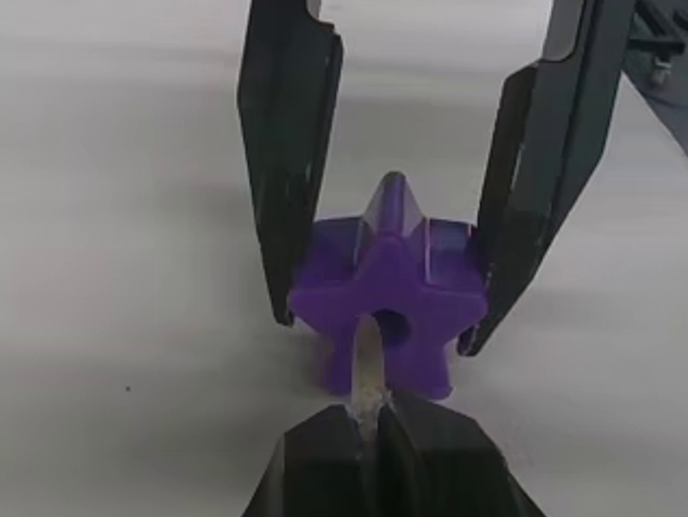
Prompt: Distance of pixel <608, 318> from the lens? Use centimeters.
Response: Around 18.6 centimeters.

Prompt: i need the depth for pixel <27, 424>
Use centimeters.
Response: It's roughly 14.1 centimeters from the lens.

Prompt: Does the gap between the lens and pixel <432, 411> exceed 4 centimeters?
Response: yes

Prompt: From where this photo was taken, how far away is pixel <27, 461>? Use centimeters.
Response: 13.4 centimeters, roughly.

